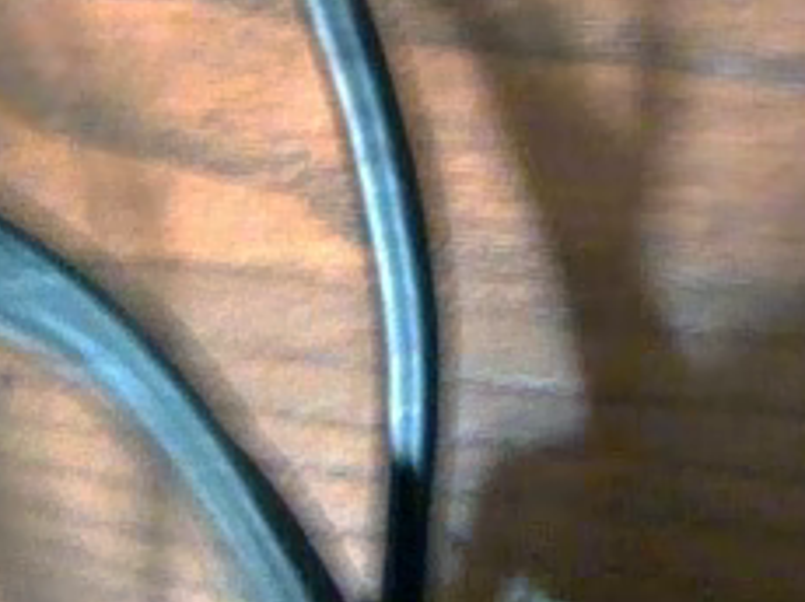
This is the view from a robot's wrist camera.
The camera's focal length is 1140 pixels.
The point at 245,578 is 0.0 cm above the tabletop.
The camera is 9.4 cm above the tabletop.
